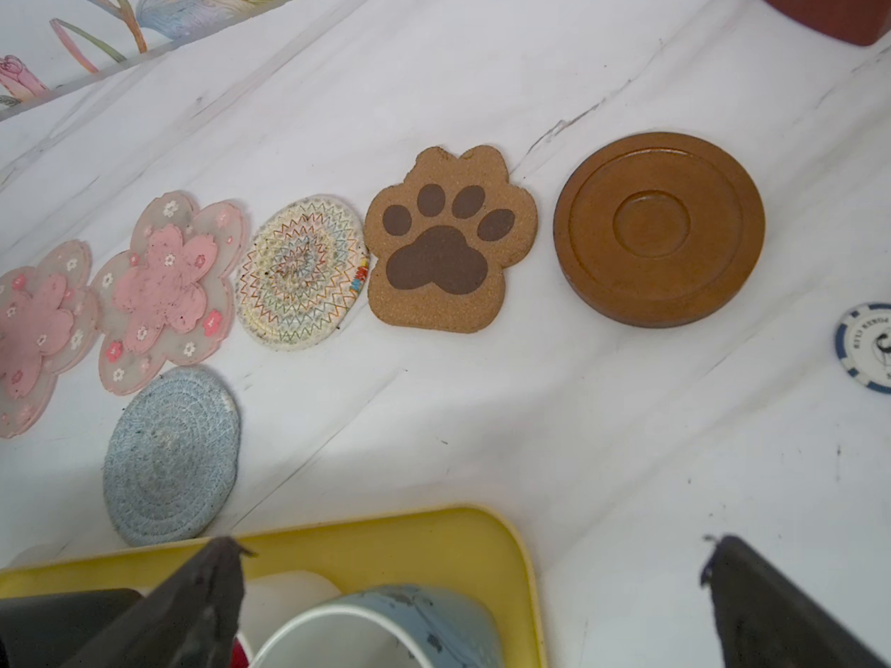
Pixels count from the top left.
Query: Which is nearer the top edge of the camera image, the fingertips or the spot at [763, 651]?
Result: the fingertips
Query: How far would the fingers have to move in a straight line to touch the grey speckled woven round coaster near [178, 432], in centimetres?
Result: 29.3 centimetres
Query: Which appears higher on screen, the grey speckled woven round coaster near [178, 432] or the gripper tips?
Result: the grey speckled woven round coaster near [178, 432]
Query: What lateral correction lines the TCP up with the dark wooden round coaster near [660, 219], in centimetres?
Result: right by 10.9 centimetres
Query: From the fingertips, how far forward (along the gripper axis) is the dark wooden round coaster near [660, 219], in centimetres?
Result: 19.2 centimetres
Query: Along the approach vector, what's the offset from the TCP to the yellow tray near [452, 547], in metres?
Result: 0.100 metres
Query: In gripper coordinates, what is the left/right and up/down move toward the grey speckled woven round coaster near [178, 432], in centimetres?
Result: left by 18.9 centimetres, then down by 13.1 centimetres
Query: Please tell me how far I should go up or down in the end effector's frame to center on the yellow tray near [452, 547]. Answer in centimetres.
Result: down by 13.1 centimetres
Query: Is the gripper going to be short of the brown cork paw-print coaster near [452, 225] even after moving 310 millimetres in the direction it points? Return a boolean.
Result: false
